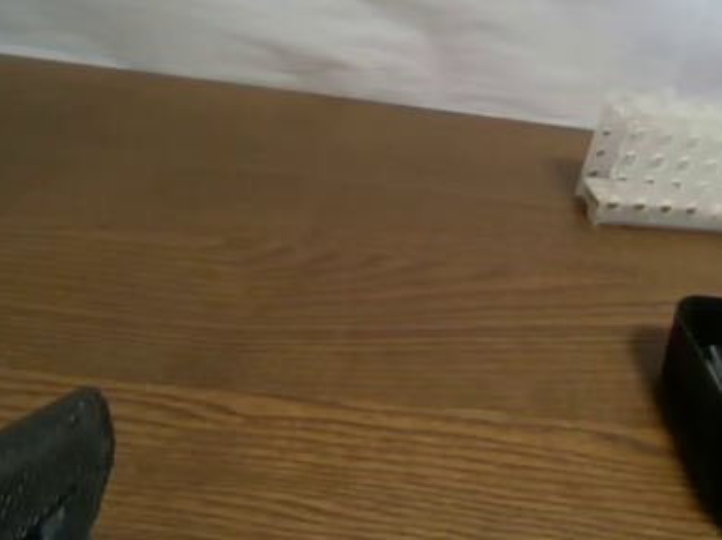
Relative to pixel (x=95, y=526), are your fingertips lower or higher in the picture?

Higher.

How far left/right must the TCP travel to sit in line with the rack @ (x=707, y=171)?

Right by 0.210 m.

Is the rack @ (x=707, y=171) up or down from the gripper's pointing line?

Down.

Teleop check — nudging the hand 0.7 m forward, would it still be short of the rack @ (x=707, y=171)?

Nope.

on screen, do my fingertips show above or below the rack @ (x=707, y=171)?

Below.

